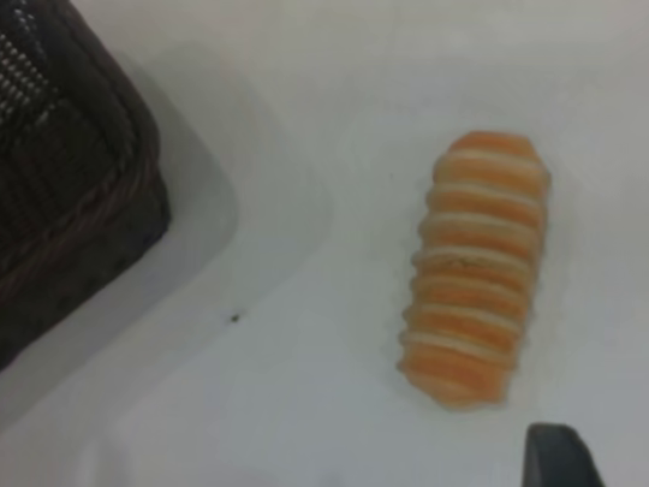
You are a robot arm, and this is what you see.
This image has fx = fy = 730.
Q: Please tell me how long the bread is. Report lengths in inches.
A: 5.8 inches
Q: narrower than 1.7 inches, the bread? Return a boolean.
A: false
